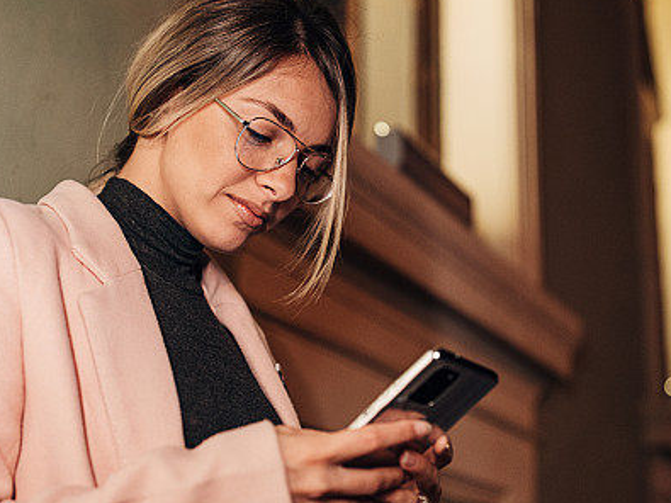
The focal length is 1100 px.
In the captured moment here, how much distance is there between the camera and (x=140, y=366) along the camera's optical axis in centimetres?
134

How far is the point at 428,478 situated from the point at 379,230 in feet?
3.61

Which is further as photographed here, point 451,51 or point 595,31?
point 595,31

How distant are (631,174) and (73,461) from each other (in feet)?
14.0

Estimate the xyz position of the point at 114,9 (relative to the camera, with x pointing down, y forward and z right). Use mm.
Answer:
(-431, 1975, -393)

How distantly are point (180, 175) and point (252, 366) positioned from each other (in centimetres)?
32

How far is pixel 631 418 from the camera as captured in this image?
459 cm

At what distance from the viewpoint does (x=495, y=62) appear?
3844 millimetres

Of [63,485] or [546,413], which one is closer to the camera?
[63,485]

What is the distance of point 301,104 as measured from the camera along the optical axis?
5.17 ft

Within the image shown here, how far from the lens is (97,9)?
76.1 inches

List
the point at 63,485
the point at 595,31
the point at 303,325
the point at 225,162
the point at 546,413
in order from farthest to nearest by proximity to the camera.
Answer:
the point at 595,31 → the point at 546,413 → the point at 303,325 → the point at 225,162 → the point at 63,485

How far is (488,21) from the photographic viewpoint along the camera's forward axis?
12.8ft

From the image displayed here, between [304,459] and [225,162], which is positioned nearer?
[304,459]

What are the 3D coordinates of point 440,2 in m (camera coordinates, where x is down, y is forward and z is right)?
(-0.89, 3.89, 0.38)

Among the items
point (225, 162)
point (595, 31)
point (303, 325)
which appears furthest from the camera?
point (595, 31)

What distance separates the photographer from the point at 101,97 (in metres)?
1.93

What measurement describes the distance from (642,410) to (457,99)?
1.71m

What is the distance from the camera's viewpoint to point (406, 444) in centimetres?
132

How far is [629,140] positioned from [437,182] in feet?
7.63

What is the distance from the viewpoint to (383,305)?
2.69m

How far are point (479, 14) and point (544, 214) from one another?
76 centimetres

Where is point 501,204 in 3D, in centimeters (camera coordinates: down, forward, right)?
(-16, 370, 57)
